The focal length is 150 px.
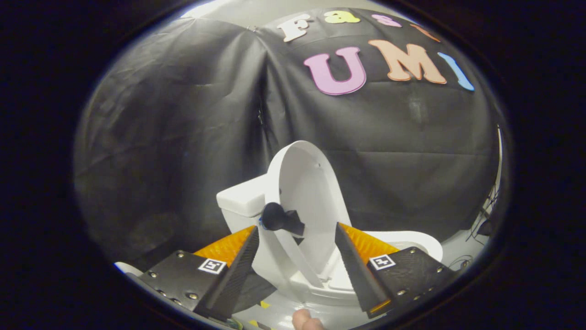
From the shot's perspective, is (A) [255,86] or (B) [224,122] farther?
(A) [255,86]

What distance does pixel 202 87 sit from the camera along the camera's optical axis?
1.608ft

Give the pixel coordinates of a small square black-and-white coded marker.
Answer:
(212, 265)

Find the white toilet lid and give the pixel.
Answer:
(305,192)

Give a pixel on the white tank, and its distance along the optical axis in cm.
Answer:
[242, 198], 25.5 cm

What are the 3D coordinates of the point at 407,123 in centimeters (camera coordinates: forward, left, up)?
(52.5, -50.8, 25.2)

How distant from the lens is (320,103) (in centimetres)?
71.9

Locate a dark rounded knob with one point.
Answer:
(276, 216)

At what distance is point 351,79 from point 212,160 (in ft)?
2.583

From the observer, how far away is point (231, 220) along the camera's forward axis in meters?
0.291

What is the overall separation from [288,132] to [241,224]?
625 millimetres

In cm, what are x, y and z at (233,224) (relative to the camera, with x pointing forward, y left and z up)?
(29.8, 14.5, -13.9)

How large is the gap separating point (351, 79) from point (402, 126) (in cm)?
36.3

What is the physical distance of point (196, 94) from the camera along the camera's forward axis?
1.570 ft

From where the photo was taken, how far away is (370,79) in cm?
53.8

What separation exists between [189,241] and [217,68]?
0.970 m

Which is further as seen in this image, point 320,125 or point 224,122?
point 320,125

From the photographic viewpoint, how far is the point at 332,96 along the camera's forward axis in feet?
2.223

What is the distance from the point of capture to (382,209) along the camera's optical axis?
689 millimetres

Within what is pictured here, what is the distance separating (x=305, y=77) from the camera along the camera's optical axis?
0.707 meters
